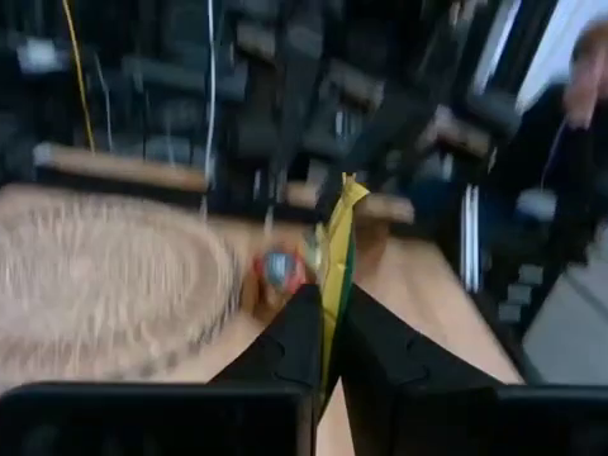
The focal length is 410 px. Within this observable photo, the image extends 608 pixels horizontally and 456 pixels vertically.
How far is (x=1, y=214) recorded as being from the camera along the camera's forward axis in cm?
54.9

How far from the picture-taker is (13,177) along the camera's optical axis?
24.91 inches

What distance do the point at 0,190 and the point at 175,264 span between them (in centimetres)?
33.2

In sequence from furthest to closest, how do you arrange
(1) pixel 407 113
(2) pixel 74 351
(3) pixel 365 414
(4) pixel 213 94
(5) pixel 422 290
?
(4) pixel 213 94 → (5) pixel 422 290 → (2) pixel 74 351 → (1) pixel 407 113 → (3) pixel 365 414

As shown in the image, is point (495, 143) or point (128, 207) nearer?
point (495, 143)

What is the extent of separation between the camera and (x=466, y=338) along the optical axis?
1.670 feet

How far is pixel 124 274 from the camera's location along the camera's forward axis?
19.18 inches

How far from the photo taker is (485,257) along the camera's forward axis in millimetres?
709

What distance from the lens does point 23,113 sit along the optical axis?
2.879 m

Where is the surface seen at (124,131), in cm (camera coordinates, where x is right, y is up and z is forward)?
(-122.2, 66.0, 274.7)

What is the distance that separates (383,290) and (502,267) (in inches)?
10.84

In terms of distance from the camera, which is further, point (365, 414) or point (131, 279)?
point (131, 279)

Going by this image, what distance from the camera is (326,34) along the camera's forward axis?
0.241m

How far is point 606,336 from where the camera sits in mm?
1815

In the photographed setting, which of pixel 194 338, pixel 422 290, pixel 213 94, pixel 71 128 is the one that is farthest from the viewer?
pixel 71 128

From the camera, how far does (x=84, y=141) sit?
7.087 feet

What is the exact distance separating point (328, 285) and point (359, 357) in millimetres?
20

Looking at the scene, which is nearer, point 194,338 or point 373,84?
point 373,84

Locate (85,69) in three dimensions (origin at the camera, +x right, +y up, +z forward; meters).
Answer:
(-1.096, 0.797, 2.010)

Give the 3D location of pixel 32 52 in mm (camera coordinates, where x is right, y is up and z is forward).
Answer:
(-1162, 750, 1701)

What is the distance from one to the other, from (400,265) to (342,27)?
1.509 feet

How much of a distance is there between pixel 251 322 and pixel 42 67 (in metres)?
1.760

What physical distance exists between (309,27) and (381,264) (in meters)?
0.450
